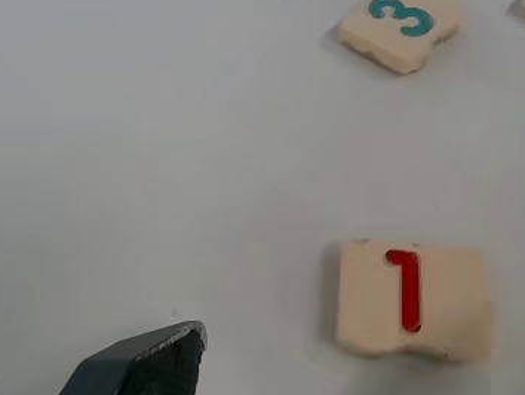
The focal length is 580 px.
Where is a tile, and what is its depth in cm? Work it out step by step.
Position in the image: (410, 296)
Edge pixels: (340, 296), (491, 304)
Size in pixels = sqrt((491 - 340)**2 + (304 - 296)**2) = 151 px
Physical size ~ 3.6 cm
Depth = focal length * physical size / size in pixels = 580 * 3.6 / 151 = 13.8 cm
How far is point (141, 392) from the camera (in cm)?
7.4
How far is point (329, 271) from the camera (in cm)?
13.9
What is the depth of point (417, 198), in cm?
15.2
